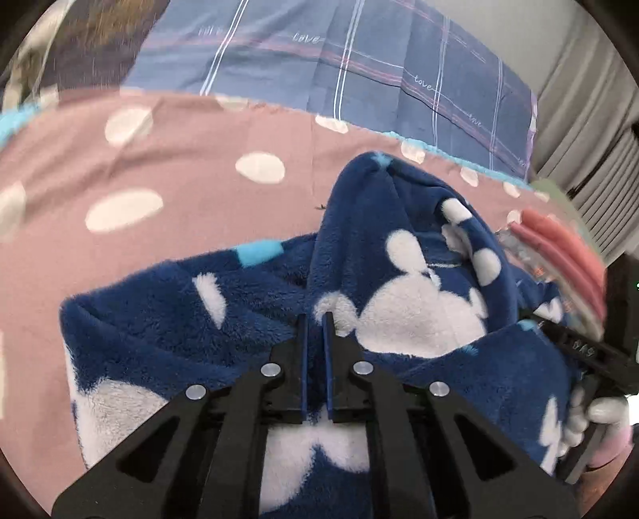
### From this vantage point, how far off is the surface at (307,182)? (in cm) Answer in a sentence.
From where the picture was taken, the surface at (307,182) is about 31.7 cm away.

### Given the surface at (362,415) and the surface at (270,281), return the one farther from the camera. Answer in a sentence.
Of the surface at (362,415) and the surface at (270,281), the one farther from the camera is the surface at (270,281).

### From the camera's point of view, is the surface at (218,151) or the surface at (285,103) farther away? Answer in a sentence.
Of the surface at (285,103) and the surface at (218,151), the more distant from the viewpoint is the surface at (285,103).

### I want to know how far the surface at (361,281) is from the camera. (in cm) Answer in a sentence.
The surface at (361,281) is at a depth of 12.7 cm.

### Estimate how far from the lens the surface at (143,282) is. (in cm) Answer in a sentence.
The surface at (143,282) appears at a camera distance of 9.7 cm.

